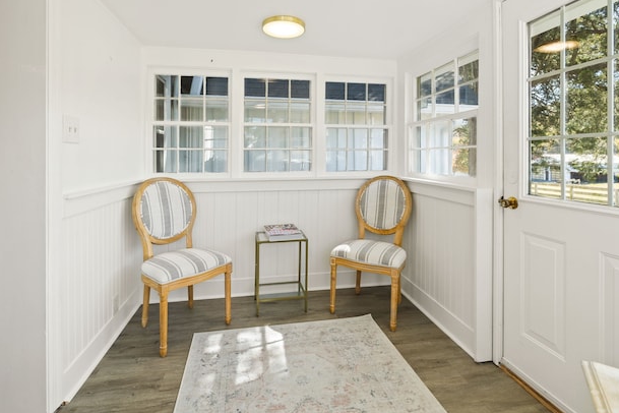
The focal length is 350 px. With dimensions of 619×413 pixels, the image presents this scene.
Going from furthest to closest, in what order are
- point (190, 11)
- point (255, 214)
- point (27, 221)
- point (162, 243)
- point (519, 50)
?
point (255, 214)
point (162, 243)
point (190, 11)
point (519, 50)
point (27, 221)

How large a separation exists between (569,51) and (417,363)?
1.88m

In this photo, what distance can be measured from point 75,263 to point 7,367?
0.54m

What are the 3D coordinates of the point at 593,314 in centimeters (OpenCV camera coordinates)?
(127, 49, 160)

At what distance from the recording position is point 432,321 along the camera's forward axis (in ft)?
9.13

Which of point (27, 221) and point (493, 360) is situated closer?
point (27, 221)

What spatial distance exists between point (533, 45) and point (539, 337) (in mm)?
1571

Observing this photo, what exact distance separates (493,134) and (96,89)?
96.7 inches

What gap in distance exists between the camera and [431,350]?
7.74 ft

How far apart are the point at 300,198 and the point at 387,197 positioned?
0.81 meters

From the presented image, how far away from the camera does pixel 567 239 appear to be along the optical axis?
5.64 ft

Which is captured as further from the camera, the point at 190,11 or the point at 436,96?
the point at 436,96

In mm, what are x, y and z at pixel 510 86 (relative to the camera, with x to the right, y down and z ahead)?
(1155, -685, 2049)

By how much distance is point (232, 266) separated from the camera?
301cm

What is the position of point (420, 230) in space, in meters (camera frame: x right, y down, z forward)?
(0.97, 0.21, 3.10)

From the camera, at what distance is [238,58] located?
313 cm

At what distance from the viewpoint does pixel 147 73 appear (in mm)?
3032

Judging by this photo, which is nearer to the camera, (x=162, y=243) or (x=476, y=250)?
(x=476, y=250)

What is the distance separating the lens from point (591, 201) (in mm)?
1636

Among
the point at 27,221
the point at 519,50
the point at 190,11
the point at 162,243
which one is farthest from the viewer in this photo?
the point at 162,243

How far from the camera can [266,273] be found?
335 cm

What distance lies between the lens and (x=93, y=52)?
6.93 feet

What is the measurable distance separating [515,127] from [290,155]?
6.32 feet
